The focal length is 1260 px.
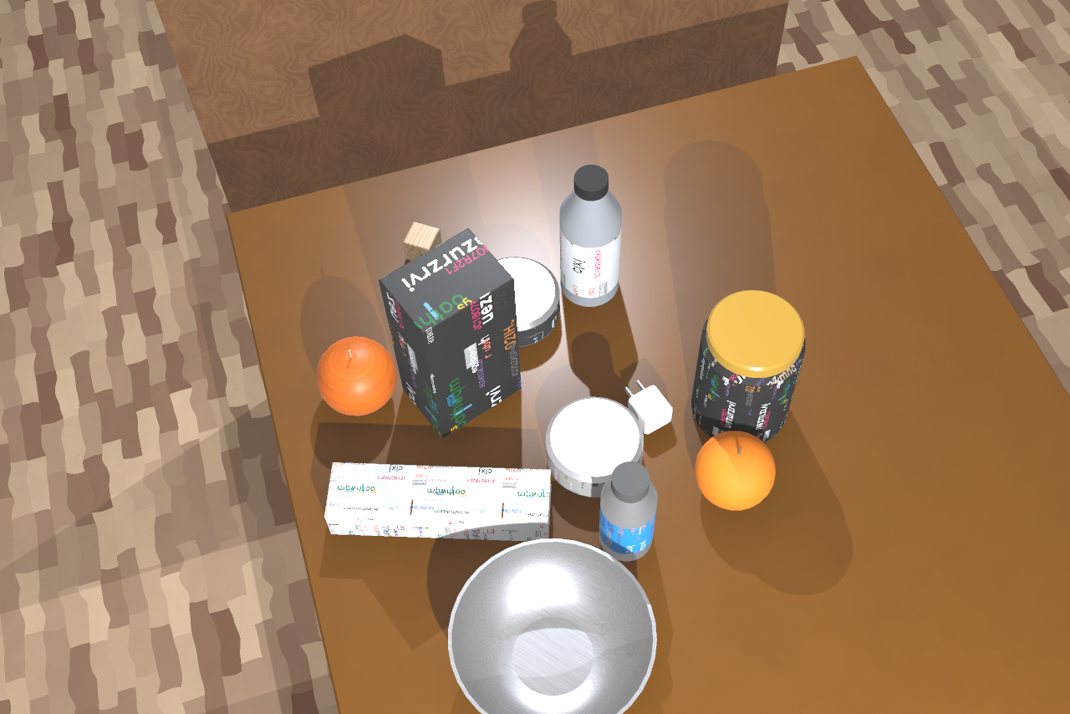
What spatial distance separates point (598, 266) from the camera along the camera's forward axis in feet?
3.78

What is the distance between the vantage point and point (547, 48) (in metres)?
1.48

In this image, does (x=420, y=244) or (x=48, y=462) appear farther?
(x=48, y=462)

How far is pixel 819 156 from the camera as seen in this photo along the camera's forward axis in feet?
4.26

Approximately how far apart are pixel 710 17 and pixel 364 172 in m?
0.46

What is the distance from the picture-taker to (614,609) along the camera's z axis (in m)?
1.02

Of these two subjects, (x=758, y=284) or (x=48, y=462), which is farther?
(x=48, y=462)

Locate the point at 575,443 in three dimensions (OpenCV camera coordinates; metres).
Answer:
(0.035, 0.074, 1.089)

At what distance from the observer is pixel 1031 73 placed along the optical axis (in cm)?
221.7

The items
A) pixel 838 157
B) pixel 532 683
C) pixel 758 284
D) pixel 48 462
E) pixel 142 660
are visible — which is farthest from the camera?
pixel 48 462

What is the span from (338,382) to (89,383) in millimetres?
972

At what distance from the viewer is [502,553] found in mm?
1017

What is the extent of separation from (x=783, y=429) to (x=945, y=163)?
115.5 centimetres

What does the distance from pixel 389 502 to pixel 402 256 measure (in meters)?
0.29

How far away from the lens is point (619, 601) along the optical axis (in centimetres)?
102.1

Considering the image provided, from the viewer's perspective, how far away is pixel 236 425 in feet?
6.17

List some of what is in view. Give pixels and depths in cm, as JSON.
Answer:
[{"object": "bowl", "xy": [552, 632], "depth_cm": 103.1}, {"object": "cube", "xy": [420, 240], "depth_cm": 121.9}]

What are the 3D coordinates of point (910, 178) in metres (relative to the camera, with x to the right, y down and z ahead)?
(0.380, -0.181, 1.279)
